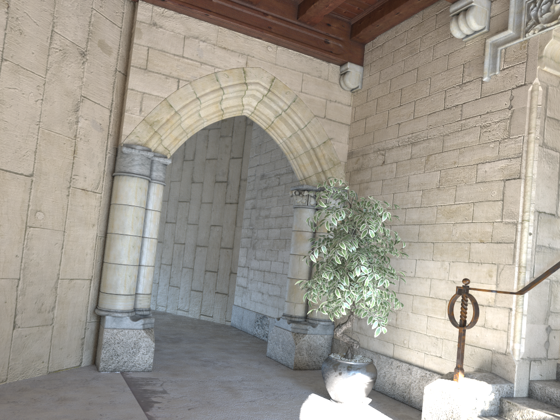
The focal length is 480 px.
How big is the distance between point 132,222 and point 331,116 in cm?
217

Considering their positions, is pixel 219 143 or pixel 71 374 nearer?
pixel 71 374

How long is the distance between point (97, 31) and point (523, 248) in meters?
3.37

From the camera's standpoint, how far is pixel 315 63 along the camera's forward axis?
4.62m

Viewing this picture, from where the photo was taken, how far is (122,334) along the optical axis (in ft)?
12.3

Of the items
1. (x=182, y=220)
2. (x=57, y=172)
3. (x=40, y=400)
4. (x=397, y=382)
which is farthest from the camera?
(x=182, y=220)

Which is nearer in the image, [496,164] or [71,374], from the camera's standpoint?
[496,164]

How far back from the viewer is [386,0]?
13.7ft

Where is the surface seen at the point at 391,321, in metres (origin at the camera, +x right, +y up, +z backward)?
(0.90, -0.72, -3.92)

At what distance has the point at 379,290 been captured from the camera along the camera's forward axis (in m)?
3.36

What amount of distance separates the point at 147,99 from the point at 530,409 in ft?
11.2

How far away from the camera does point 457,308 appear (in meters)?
3.34

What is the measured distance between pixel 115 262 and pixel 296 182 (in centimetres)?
255

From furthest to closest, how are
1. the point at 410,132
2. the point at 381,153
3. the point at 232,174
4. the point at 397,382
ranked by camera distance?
the point at 232,174
the point at 381,153
the point at 410,132
the point at 397,382

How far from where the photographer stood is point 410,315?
3.73m

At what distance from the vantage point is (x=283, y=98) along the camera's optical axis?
446 cm

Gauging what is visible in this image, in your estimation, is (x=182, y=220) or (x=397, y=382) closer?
(x=397, y=382)

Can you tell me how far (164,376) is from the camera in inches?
147

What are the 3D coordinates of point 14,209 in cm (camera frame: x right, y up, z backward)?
(-171, 15, -312)

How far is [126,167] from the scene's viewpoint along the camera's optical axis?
3.79 meters

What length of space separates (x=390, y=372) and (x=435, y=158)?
1.70m

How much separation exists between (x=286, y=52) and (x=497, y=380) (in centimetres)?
325

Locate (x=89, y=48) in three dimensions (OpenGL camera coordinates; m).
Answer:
(-1.42, 1.37, -3.62)
